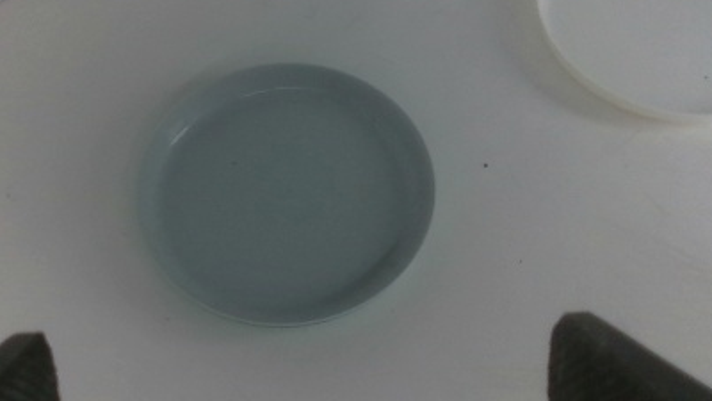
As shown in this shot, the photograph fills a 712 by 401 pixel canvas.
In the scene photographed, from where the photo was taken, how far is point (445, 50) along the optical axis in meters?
0.592

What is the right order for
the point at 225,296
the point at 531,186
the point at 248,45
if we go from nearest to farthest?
the point at 225,296
the point at 531,186
the point at 248,45

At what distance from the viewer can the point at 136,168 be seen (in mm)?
536

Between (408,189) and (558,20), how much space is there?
0.613ft

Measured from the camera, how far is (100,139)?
0.546m

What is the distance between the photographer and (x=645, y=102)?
1.847 feet

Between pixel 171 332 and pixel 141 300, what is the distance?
2.9cm

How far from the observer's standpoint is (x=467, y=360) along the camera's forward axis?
0.470 meters

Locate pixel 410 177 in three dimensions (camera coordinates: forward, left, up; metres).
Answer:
(0.527, -0.035, 0.015)

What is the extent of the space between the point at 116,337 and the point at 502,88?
1.015 ft

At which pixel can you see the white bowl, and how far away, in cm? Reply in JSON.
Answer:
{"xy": [677, 11], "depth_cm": 60.8}

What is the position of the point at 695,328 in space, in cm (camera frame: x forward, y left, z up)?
(48.2, -19.3, -7.3)

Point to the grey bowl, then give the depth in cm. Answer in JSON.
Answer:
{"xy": [287, 193], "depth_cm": 52.7}

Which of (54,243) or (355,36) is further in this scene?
(355,36)

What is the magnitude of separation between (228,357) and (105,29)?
28.0cm

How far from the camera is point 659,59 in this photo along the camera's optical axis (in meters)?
0.583

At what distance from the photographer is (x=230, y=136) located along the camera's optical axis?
547 millimetres

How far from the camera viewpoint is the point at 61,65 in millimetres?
578
